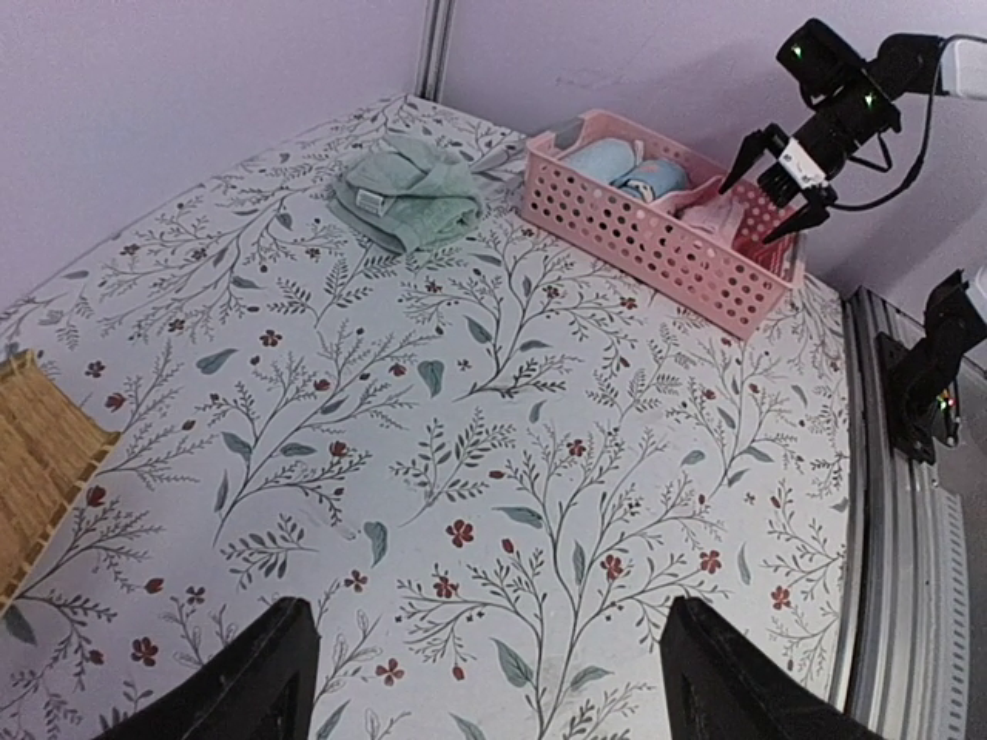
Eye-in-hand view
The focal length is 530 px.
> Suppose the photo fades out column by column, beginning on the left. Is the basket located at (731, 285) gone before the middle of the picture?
no
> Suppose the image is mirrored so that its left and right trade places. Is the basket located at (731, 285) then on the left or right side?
left
